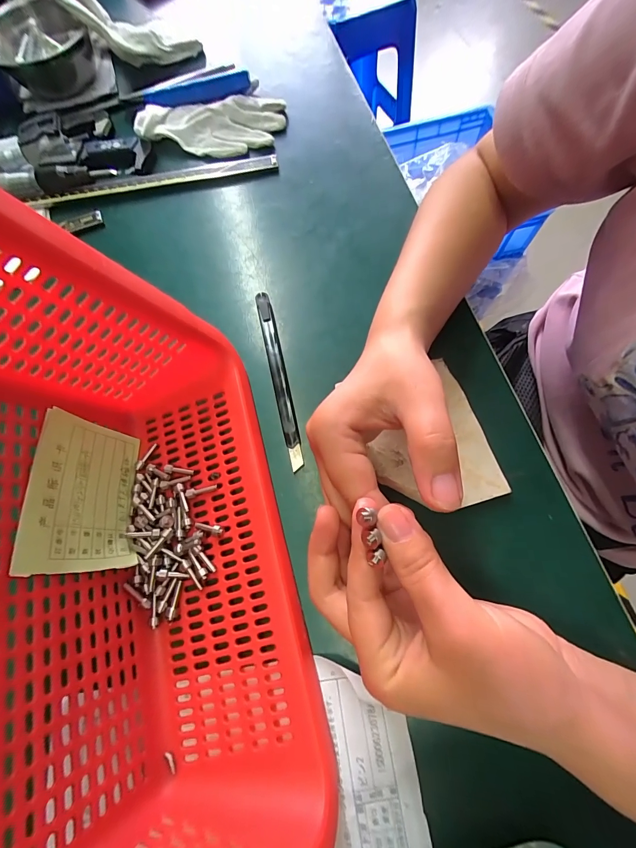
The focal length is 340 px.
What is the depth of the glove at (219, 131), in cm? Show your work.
Opposite edges: (135, 134), (287, 118)
Physical size across the view ≈ 16.2 cm
Size in pixels = √((287 - 135)² + (134 - 118)²) = 153 px
Depth = focal length · physical size / size in pixels = 340 · 16.2 / 153 = 36.0 cm
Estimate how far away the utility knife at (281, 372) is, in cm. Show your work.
Opposite edges: (261, 292), (299, 470)
Physical size across the view ≈ 14.3 cm
Size in pixels = √((299 - 261)² + (470 - 292)²) = 182 px
Depth = focal length · physical size / size in pixels = 340 · 14.3 / 182 = 26.7 cm
